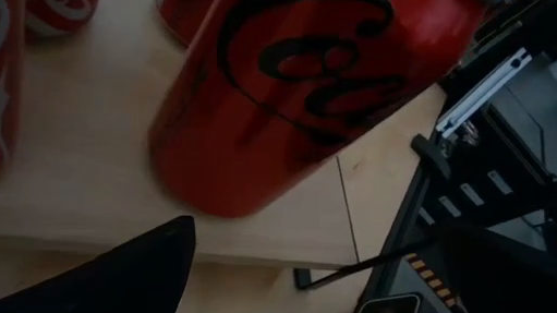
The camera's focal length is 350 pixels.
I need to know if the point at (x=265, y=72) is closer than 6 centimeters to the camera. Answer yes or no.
no

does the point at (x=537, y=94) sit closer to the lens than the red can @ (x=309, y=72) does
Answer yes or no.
no

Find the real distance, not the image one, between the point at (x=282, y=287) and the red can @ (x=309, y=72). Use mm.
The segment joining the point at (x=282, y=287) and the red can @ (x=309, y=72) has a length of 157 millimeters.

